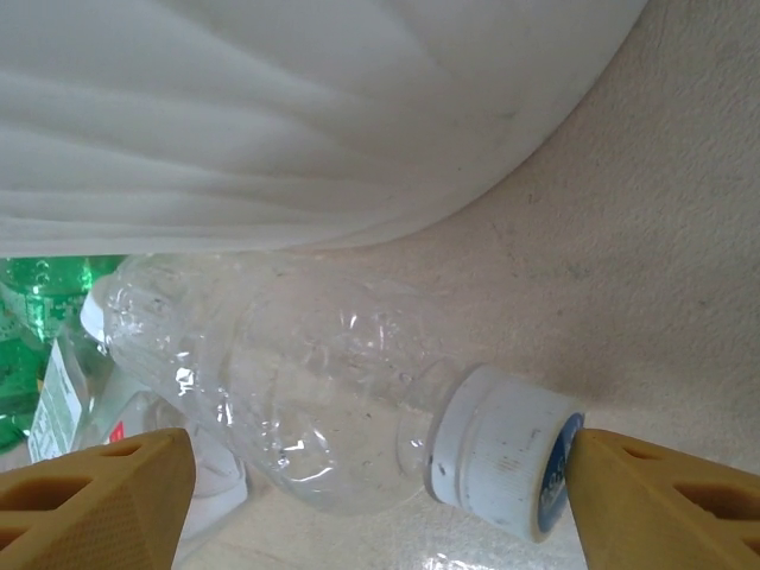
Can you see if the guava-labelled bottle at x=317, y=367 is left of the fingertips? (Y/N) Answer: Y.
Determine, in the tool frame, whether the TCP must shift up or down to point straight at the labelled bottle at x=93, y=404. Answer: Down.
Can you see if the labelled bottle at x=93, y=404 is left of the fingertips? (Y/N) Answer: Y.
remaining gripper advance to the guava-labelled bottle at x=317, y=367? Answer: 1.5 inches.
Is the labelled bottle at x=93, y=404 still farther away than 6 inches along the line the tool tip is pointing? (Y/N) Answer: N.
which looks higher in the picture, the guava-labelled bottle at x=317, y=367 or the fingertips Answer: The guava-labelled bottle at x=317, y=367.
